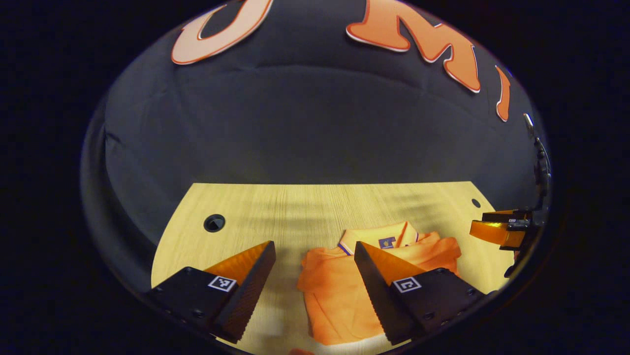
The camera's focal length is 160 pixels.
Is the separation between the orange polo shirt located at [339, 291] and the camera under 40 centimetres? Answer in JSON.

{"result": true}

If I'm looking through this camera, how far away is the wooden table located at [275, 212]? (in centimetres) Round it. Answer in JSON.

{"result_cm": 34}

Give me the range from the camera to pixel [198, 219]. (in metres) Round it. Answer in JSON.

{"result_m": 0.30}

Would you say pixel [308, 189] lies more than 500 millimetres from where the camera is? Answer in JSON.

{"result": false}

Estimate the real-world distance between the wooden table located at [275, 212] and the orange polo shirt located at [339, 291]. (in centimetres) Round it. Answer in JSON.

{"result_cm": 23}

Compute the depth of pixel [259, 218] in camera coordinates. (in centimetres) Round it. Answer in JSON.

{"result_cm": 32}

